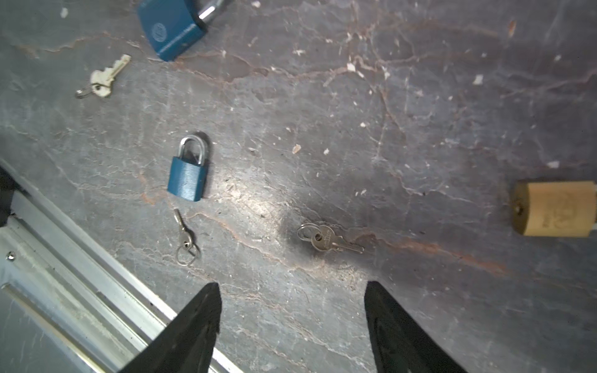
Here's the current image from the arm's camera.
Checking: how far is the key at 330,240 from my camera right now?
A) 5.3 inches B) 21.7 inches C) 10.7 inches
A

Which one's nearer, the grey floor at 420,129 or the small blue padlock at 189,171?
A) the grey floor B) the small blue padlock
A

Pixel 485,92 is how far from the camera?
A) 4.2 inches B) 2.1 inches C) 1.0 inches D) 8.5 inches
A

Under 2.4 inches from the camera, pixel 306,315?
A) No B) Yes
A

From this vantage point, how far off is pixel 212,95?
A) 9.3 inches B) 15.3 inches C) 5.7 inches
C

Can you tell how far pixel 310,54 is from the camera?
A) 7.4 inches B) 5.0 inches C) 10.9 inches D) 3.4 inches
B

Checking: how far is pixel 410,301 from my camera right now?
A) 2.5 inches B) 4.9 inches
B

